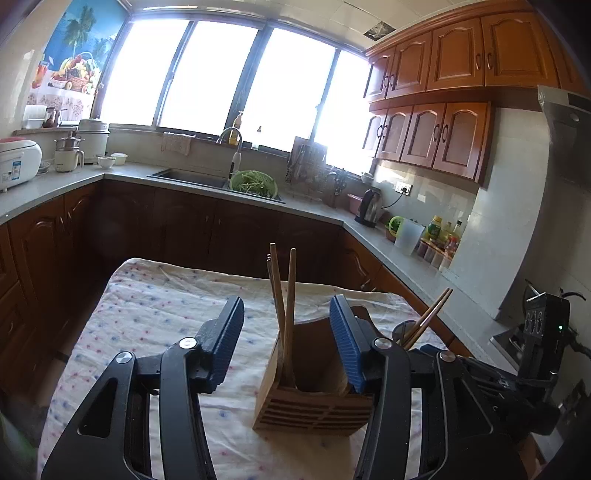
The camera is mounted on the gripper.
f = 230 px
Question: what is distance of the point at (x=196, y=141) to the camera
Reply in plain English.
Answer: Relative to the camera, the point at (x=196, y=141) sits at a depth of 147 centimetres.

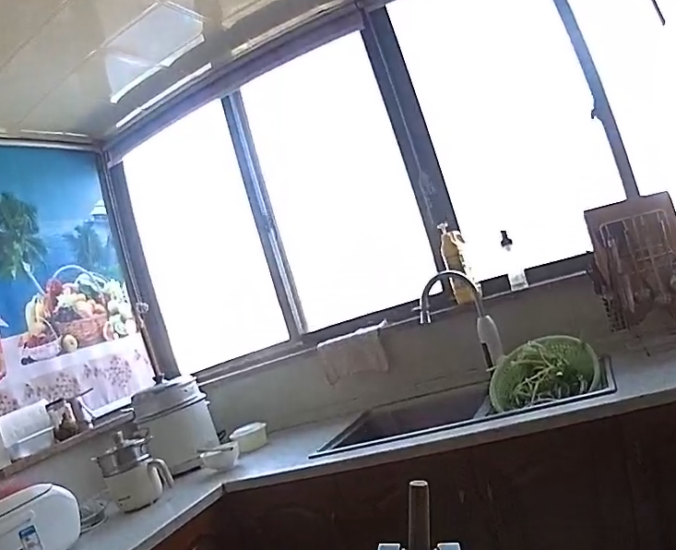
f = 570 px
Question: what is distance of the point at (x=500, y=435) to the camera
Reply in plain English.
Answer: Relative to the camera, the point at (x=500, y=435) sits at a depth of 119 centimetres.

